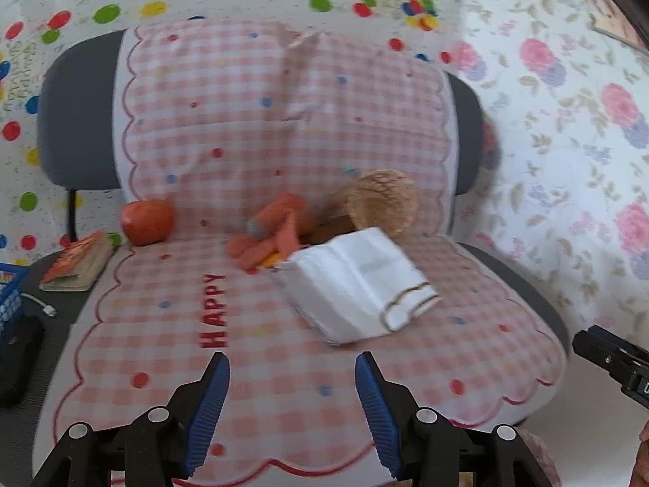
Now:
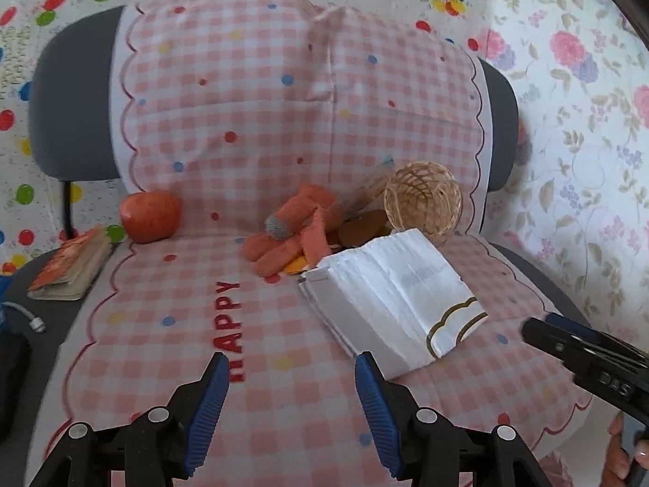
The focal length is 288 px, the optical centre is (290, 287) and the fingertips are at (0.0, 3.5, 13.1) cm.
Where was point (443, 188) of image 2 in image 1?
[400, 192]
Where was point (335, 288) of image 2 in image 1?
[303, 276]
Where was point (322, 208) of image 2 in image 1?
[295, 213]
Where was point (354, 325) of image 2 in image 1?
[318, 304]
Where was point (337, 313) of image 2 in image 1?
[304, 295]
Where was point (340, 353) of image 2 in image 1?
[305, 325]
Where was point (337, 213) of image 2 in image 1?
[310, 217]
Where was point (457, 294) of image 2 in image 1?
[411, 279]
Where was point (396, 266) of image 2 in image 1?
[356, 257]
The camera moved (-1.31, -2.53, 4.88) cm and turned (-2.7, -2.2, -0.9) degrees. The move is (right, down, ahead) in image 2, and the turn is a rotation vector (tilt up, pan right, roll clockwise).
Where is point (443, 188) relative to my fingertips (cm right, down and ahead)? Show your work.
Match in image 1: (400, 192)
Lens distortion: too large to triangulate
Depth by eye ≈ 27.6 cm
Right of the camera ≈ 17.1 cm
Down from the camera ≈ -11.1 cm
Offset = (right, down, depth) − fingertips = (17.1, -11.1, 27.6) − (0.0, 3.5, 13.1) = (17.1, -14.6, 14.5) cm
Would the fingertips close on that exact spot? no
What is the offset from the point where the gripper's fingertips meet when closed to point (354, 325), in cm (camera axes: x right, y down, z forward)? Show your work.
Match in image 1: (318, 304)
Lens distortion: small
With the camera's turn undone = (318, 304) rotated by (2.7, 2.2, 0.9) degrees = (329, 291)
Disparity in y = 291 − 325 = -34 px
Pixels from centre = 291 − 287 = 4 px
Depth = (focal length × move down − pixels from centre × move ahead) ÷ disparity = (288 × (-2.53) − 4 × 4.88) ÷ (-34) = (-728.64 − 19.52) ÷ (-34) = -748.16 ÷ (-34) = 22.0 cm
Right of the camera = (x − centre x) × depth ÷ focal length = (354 − 290) × 22.0 ÷ 288 = 4.9 cm
Down from the camera = (y − centre y) × depth ÷ focal length = (325 − 287) × 22.0 ÷ 288 = 2.9 cm
Offset = (right, down, depth) − fingertips = (4.9, 2.9, 22.0) − (0.0, 3.5, 13.1) = (4.9, -0.6, 8.9) cm
Would the fingertips close on that exact spot? no
